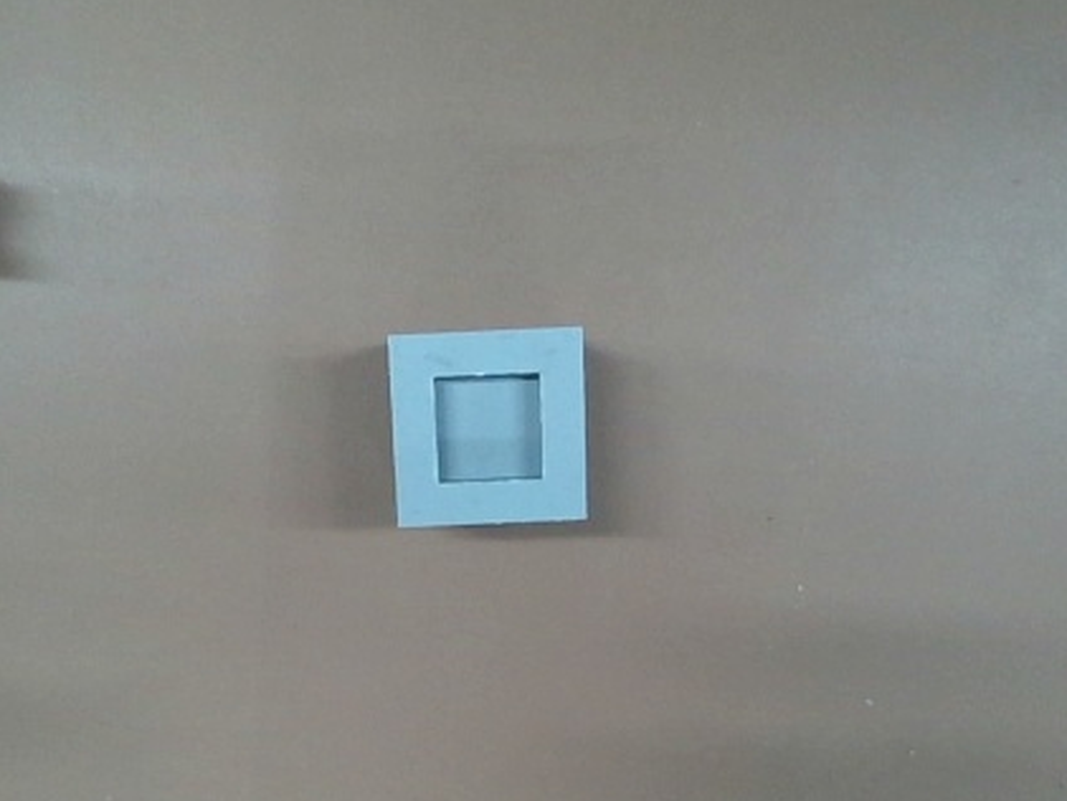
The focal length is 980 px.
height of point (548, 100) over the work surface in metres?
0.000 metres
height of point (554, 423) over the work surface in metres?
0.077 metres
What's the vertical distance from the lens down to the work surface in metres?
0.537 metres
